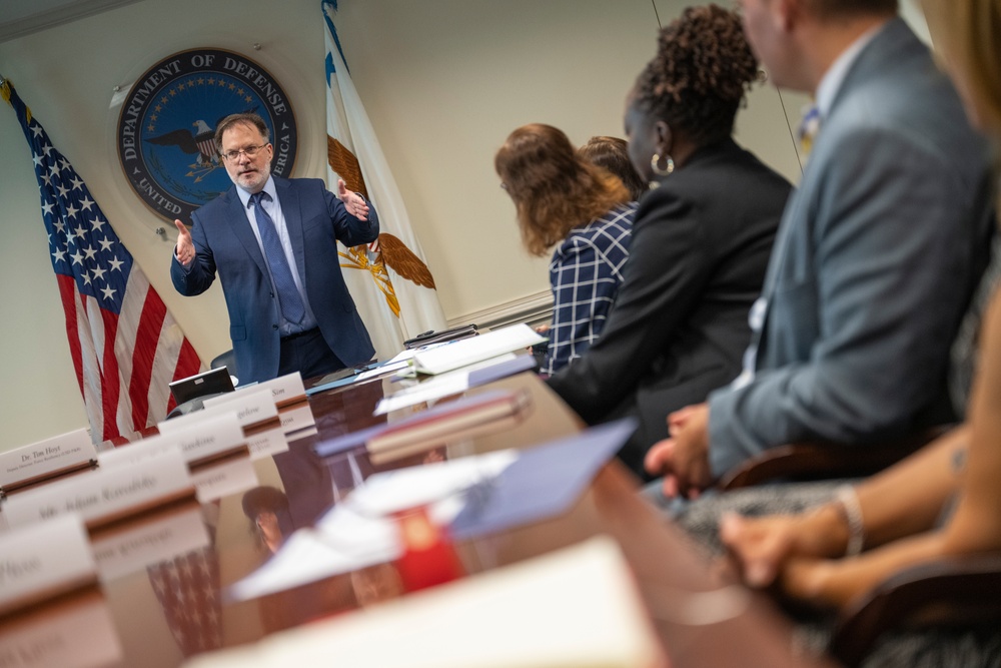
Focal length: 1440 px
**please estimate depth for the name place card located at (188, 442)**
About 2.22 m.

